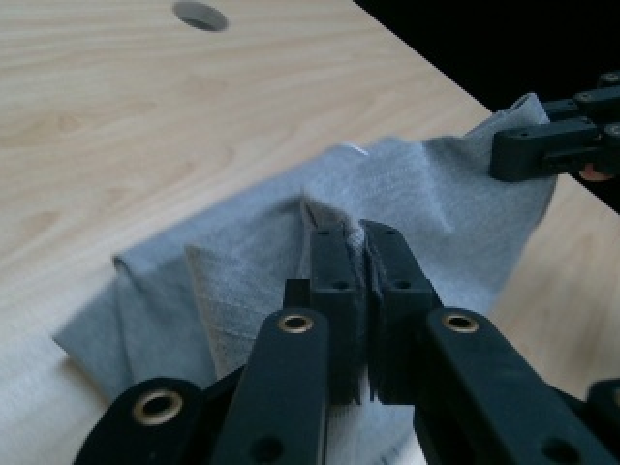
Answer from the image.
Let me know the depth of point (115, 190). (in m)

0.233 m.

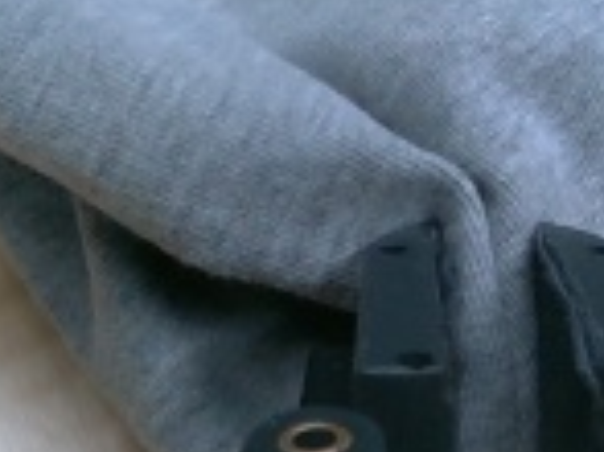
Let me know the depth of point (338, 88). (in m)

0.113 m.

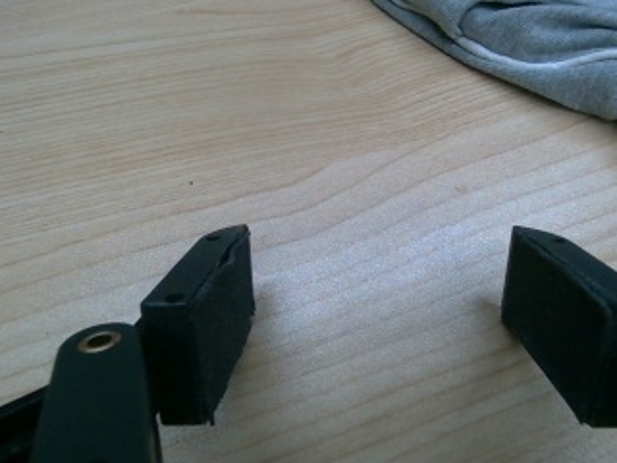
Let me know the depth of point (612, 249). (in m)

0.108 m.

